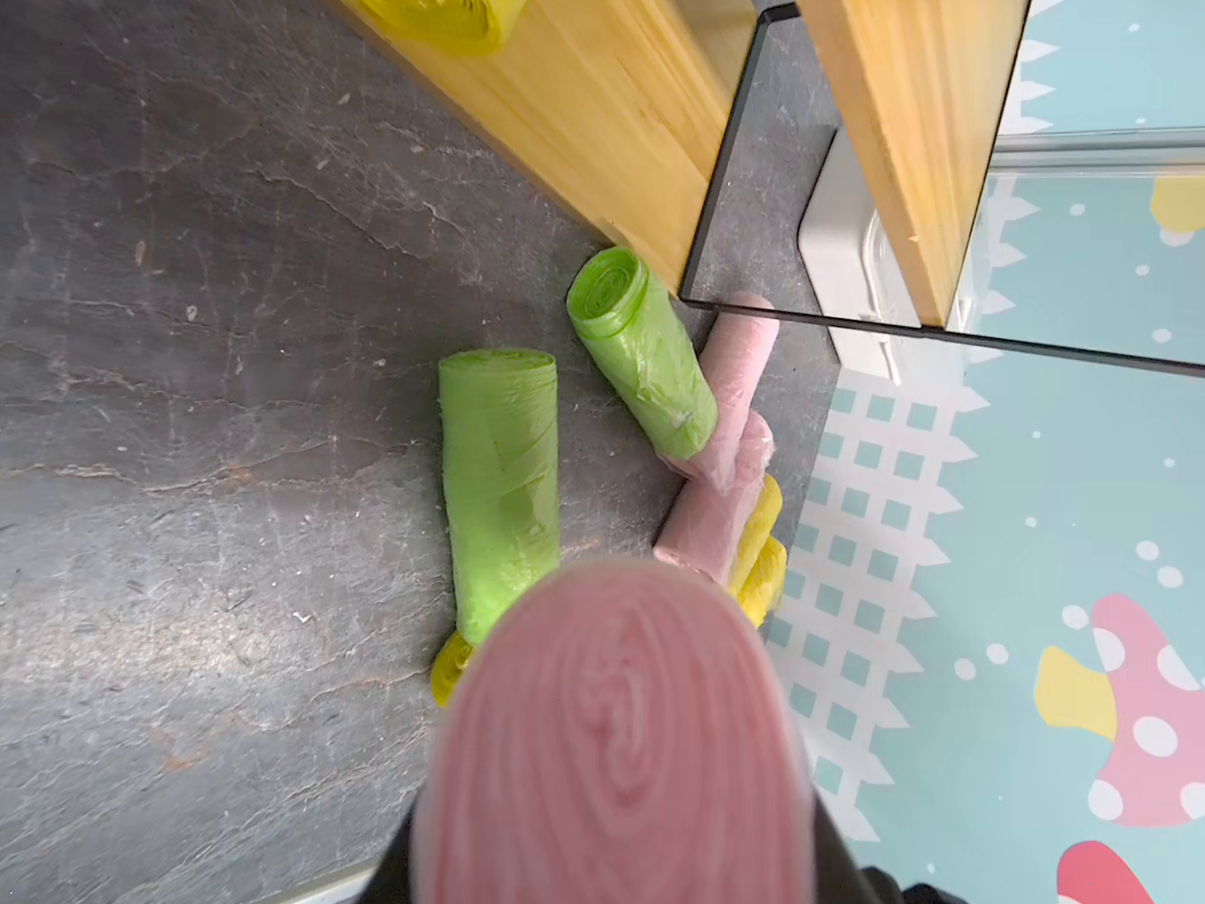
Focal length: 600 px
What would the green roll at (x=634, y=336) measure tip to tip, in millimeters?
around 135 mm
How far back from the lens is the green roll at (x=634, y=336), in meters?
Maybe 0.323 m.
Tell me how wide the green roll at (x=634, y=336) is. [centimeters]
Somewhere near 5.2 cm.
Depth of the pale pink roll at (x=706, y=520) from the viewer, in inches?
Looks like 17.5 in.
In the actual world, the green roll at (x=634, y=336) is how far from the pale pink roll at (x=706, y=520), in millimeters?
Around 177 mm, point to point.
